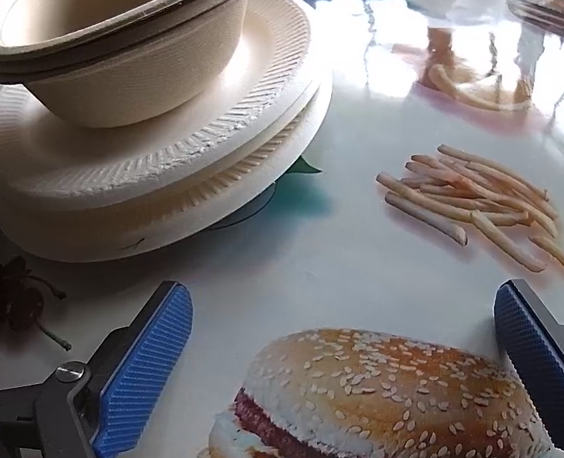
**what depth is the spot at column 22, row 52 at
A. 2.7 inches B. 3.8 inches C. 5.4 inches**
B.

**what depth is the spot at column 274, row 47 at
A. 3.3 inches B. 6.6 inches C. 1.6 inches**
B.

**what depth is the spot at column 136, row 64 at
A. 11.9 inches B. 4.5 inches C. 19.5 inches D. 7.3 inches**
B.

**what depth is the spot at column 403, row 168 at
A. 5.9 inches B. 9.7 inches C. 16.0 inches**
A.

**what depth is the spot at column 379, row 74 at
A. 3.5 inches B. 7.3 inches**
B.

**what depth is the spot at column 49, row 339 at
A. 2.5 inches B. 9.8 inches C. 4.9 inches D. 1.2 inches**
C.

